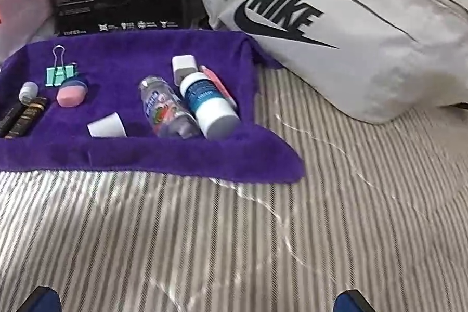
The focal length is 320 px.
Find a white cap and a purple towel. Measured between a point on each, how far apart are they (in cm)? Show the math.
White cap: at (106, 127), depth ≈ 28.3 cm
Purple towel: at (118, 156), depth ≈ 27.3 cm
Offset across the image ≈ 3.2 cm
Depth offset = 28.3 − 27.3 = 1.0 cm
Distance = √(offset across the image² + depth offset²) = √(3.2² + 1.0²) = 3.4 cm
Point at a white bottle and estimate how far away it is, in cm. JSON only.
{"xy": [208, 101], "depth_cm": 28.4}
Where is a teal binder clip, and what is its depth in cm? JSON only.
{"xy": [60, 73], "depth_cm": 36.4}
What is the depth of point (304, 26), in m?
0.290
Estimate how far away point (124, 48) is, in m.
0.389
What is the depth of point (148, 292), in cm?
22.7
